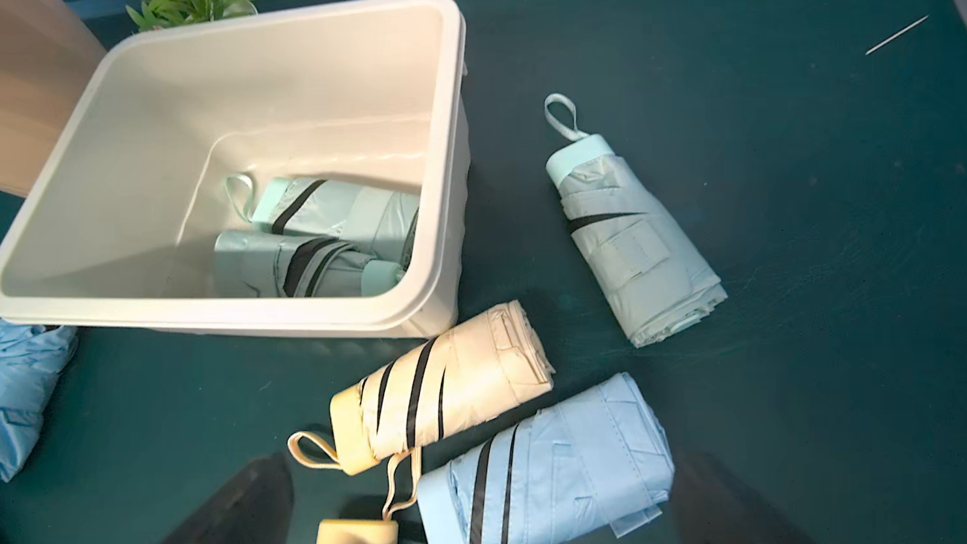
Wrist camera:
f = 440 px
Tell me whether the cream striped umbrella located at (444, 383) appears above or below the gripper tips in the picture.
Above.
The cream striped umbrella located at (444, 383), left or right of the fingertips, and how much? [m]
Left by 0.022 meters.
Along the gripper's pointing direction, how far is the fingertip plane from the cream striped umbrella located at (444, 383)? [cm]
Roughly 17.0 centimeters.
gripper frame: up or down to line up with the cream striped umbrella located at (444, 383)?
Down.
